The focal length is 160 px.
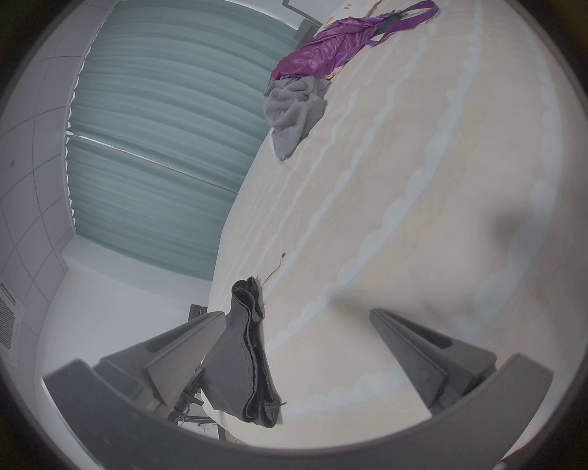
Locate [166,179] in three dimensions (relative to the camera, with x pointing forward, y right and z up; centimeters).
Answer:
(131.9, -132.1, 57.6)

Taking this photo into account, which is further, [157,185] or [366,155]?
[157,185]

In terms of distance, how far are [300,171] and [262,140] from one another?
1.378 meters

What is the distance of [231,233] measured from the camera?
2.443 feet

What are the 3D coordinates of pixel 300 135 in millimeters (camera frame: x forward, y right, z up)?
(287, 13, 200)

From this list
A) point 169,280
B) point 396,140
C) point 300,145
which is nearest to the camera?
point 396,140

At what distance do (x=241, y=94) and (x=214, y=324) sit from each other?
1.646 m

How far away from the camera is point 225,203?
1.648 meters

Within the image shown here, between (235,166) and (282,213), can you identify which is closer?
(282,213)

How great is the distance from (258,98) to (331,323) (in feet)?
5.382

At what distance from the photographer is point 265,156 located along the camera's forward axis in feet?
2.181

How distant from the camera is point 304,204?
211 mm

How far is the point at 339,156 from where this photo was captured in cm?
17.5

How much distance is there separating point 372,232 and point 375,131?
0.108m

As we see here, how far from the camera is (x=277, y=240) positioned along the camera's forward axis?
0.825 ft

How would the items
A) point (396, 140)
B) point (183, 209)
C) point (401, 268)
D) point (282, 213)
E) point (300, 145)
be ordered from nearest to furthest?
point (401, 268) < point (396, 140) < point (282, 213) < point (300, 145) < point (183, 209)

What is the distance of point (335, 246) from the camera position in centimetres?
14.0

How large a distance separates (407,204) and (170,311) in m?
2.946

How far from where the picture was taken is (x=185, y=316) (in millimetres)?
2001

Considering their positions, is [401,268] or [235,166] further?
[235,166]

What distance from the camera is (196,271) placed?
216.6 cm

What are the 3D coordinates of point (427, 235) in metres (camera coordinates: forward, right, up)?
(0.075, 0.077, 0.000)

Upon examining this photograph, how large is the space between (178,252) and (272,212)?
2.218m
